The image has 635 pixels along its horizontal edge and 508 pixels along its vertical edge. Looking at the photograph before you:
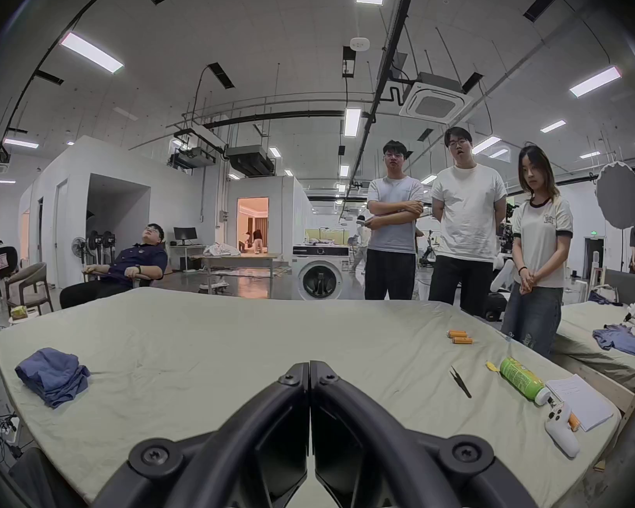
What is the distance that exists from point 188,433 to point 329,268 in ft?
6.78

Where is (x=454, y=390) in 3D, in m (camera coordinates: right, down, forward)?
(0.313, 0.302, 0.372)

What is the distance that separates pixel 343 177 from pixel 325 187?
33.49 inches

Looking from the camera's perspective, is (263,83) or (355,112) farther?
(263,83)

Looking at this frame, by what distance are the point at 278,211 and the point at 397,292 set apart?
6162mm

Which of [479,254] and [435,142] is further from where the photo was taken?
[435,142]

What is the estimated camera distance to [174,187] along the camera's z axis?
551.8 centimetres

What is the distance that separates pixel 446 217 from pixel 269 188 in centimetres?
661.0

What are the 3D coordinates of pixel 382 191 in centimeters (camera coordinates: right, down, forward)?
(50.3, -49.3, 164.6)

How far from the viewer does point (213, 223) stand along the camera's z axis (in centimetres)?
659.7

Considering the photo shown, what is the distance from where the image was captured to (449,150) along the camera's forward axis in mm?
1260

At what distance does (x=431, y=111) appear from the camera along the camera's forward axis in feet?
10.19

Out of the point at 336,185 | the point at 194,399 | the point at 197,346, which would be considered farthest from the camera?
the point at 336,185

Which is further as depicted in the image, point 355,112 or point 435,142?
point 435,142

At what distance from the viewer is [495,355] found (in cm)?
48.7

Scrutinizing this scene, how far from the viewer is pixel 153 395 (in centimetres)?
32.2

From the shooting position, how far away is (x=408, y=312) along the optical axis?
0.96 metres

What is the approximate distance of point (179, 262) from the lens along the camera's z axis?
5.76 m

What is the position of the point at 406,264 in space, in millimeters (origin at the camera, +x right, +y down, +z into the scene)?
(664, 72, 1564)

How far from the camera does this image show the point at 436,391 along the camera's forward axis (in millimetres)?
380

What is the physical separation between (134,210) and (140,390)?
6.50 metres

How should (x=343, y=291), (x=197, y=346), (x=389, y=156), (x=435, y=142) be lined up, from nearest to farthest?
(x=197, y=346), (x=389, y=156), (x=343, y=291), (x=435, y=142)

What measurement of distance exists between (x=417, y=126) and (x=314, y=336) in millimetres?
8711
